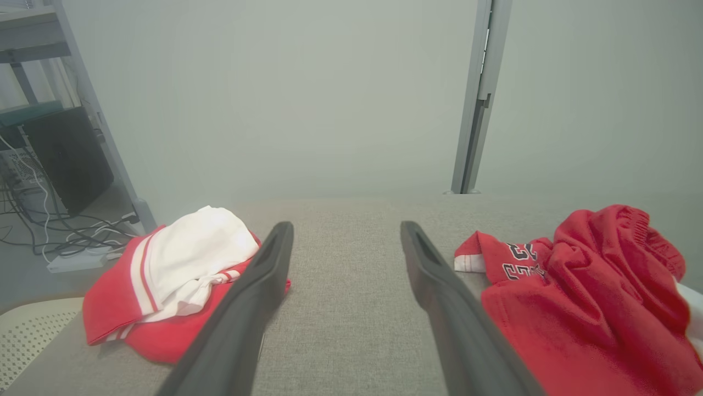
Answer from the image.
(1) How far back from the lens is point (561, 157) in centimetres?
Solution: 72.4 cm
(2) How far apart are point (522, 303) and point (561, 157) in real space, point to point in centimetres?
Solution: 70.3 cm
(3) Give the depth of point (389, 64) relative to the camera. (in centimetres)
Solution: 63.2 cm
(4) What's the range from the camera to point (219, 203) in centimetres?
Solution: 80.3 cm
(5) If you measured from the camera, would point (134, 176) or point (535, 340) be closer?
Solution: point (535, 340)
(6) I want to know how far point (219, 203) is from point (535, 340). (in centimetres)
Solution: 80.9 cm
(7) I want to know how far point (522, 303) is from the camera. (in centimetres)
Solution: 22.1 cm
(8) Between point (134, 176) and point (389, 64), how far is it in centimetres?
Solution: 79.8 cm
